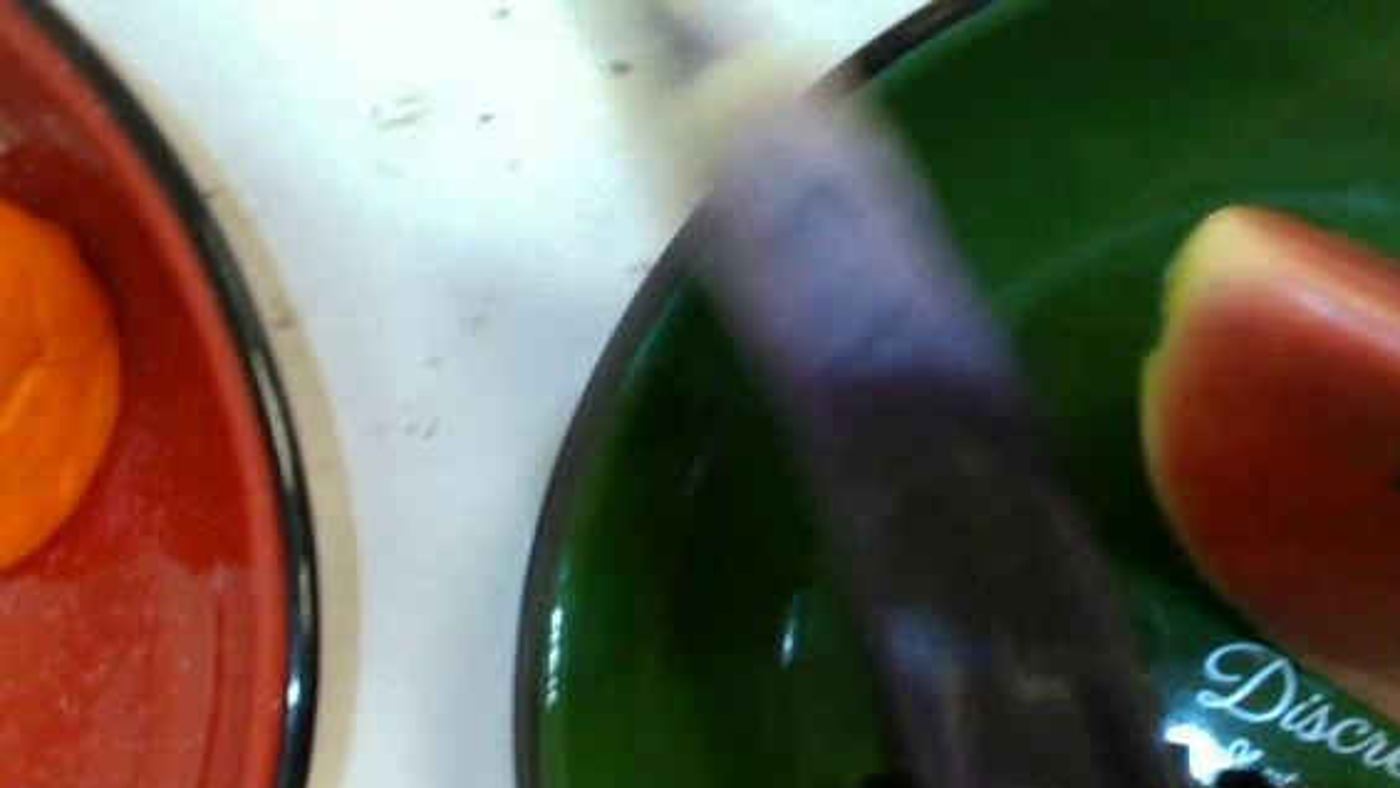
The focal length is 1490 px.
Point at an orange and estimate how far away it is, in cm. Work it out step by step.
Position in the image: (58, 323)
Opposite edges: (60, 229), (60, 524)
Size in the image = 524 − 229 = 295 px
Actual size ≈ 4.6 cm
Distance = focal length × actual size ÷ size in the image = 1490 × 4.6 ÷ 295 = 23.2 cm
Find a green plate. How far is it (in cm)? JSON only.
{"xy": [697, 717], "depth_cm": 22.7}
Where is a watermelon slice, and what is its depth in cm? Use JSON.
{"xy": [1369, 439], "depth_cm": 16.0}
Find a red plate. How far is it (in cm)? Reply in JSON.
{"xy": [157, 630], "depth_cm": 24.3}
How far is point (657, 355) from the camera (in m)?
0.20
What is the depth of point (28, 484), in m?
0.23
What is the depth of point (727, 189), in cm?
17.6
